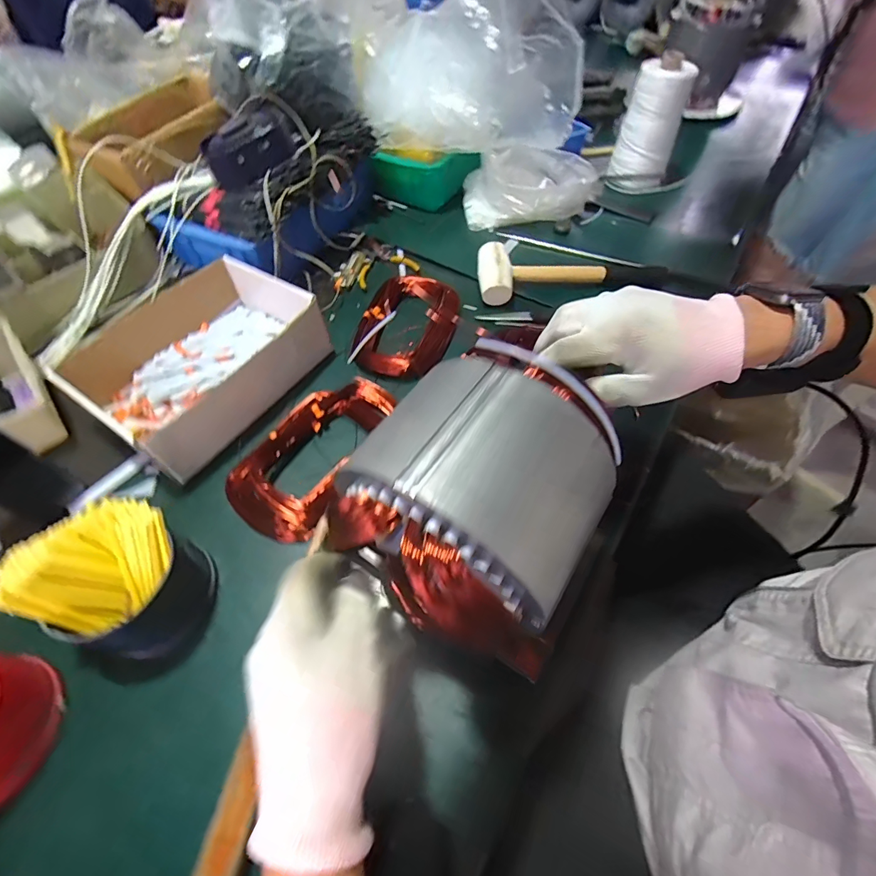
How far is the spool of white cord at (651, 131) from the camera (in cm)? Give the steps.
Edge pixels: (673, 52), (629, 193)
True size: about 24.2 cm
Size in the image = sqrt((673 - 629)^2 + (193 - 52)^2) = 148 px
Focal length: about 430 px
Depth = focal length * true size / size in the image = 430 * 24.2 / 148 = 70.3 cm
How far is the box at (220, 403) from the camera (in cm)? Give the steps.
Edge pixels: (116, 435), (288, 282)
True size: about 26.8 cm
Size in the image = sqrt((288 - 116)^2 + (435 - 282)^2) = 230 px
Depth = focal length * true size / size in the image = 430 * 26.8 / 230 = 50.1 cm
